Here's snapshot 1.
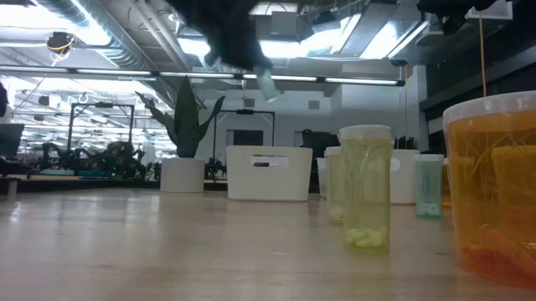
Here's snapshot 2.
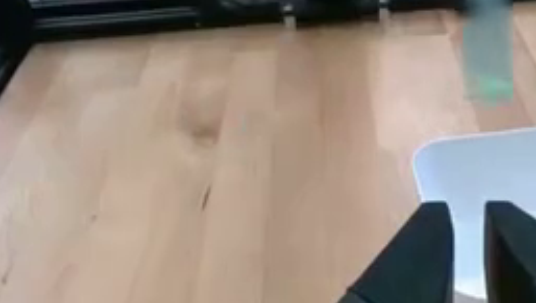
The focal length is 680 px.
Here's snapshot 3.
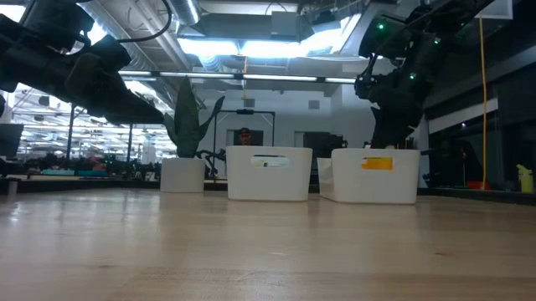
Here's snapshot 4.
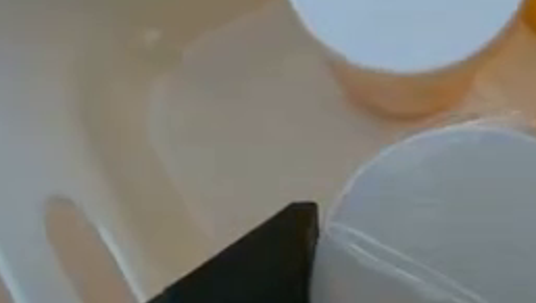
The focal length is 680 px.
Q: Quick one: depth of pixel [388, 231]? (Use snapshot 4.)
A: 0.085 metres
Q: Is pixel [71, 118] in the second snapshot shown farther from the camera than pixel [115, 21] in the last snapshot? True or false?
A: true
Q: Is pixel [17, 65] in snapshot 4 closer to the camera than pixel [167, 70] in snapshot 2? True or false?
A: true
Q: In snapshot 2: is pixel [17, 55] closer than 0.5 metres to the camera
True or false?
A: false
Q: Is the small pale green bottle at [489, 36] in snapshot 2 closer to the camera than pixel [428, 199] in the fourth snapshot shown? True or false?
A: false
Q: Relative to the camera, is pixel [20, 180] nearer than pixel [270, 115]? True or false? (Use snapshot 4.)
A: true
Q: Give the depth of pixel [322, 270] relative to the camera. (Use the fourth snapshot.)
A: 0.087 metres
